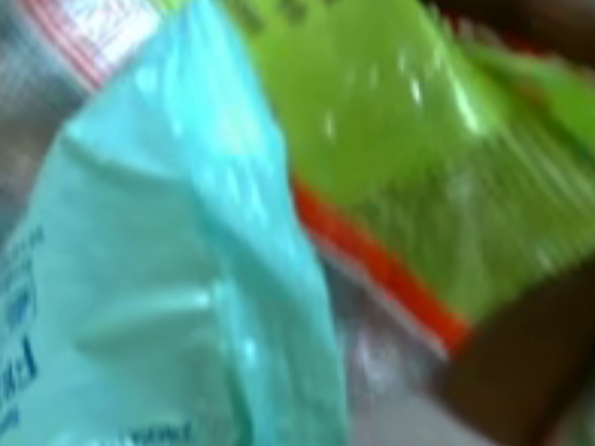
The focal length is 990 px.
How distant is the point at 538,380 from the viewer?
25.3 cm

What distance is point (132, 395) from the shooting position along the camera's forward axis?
0.072 metres

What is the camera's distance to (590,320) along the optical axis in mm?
246

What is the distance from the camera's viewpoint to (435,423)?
0.254m

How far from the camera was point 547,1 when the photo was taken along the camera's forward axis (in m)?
0.202

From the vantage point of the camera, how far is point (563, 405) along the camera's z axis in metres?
0.260

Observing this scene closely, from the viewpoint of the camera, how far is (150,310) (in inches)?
3.00
